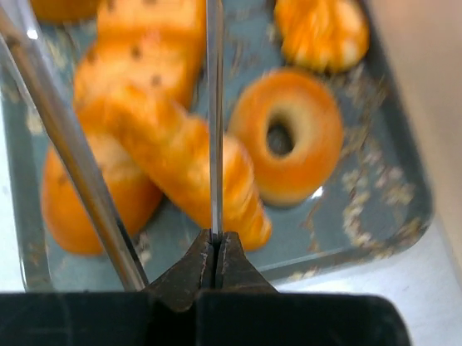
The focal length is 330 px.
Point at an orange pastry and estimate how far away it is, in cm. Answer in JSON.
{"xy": [325, 32], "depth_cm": 24.6}
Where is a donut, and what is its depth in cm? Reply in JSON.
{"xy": [287, 99], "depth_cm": 22.7}
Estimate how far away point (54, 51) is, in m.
0.280
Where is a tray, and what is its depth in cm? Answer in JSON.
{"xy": [371, 211], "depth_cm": 25.2}
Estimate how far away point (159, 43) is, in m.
0.225
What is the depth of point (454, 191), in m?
0.228
